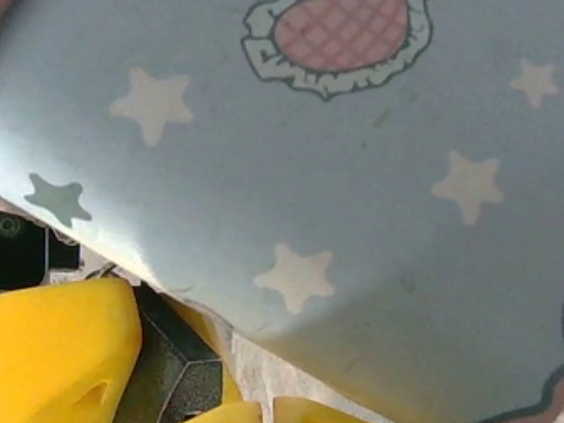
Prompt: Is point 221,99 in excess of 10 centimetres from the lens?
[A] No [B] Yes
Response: A

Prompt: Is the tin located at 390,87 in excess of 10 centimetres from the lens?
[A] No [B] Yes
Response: A

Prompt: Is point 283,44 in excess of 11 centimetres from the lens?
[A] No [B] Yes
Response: A

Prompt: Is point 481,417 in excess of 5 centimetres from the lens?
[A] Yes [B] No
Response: A

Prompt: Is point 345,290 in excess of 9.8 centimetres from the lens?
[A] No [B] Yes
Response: A

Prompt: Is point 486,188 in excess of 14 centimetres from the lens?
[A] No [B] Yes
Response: A

